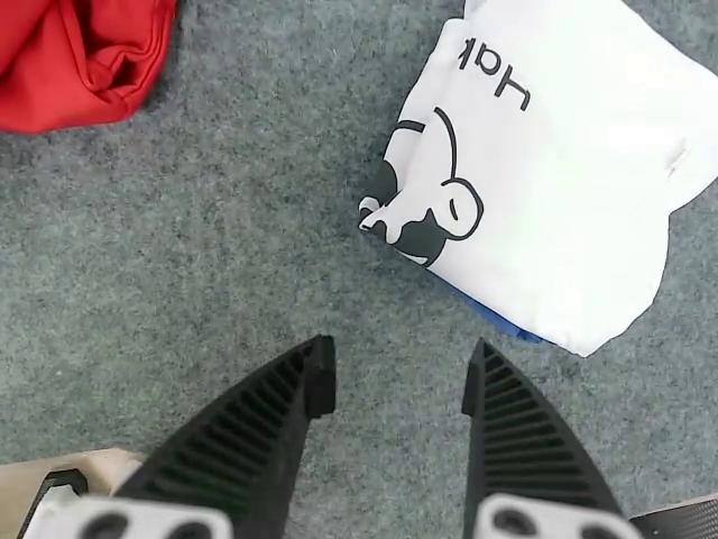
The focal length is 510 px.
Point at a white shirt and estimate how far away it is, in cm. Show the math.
Pixel: (561, 191)
Edge pixels: (412, 88), (669, 222)
Span in pixels = √((669 − 412)² + (222 − 88)²) = 290 px
Actual span ≈ 14.0 cm
Distance = focal length × actual span ÷ span in pixels = 510 × 14.0 ÷ 290 = 24.6 cm
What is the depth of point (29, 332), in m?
0.241
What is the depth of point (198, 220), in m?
0.250
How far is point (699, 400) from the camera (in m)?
0.322
